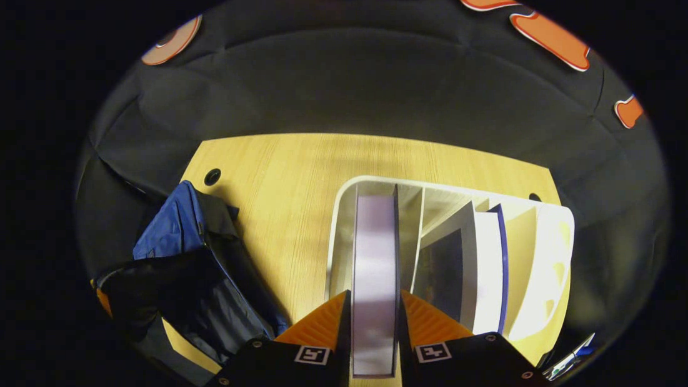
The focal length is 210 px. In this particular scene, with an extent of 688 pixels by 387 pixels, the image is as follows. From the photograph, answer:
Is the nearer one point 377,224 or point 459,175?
point 377,224

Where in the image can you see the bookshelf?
[340,230]

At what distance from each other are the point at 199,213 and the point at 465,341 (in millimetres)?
367

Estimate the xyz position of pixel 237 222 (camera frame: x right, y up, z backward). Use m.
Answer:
(-0.233, -0.066, -0.384)

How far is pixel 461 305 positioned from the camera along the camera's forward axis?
10.6cm

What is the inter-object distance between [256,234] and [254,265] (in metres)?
0.071

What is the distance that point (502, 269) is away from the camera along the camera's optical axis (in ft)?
0.322

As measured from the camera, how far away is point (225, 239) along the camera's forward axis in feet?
0.989

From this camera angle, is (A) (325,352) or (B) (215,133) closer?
(A) (325,352)

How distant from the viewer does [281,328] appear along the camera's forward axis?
0.254 meters

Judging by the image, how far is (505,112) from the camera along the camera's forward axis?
0.801 ft

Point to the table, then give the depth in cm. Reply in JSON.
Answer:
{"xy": [290, 186], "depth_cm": 41.0}

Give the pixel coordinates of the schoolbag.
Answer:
(184,274)

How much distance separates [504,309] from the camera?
0.081m

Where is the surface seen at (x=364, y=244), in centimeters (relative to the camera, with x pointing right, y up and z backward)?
(1.5, -4.3, -14.4)

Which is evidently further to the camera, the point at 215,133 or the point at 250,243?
the point at 215,133

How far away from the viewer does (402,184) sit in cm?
19.3

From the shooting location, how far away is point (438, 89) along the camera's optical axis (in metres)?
0.252

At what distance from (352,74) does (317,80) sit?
0.060 meters

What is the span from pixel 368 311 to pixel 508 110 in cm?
40.3
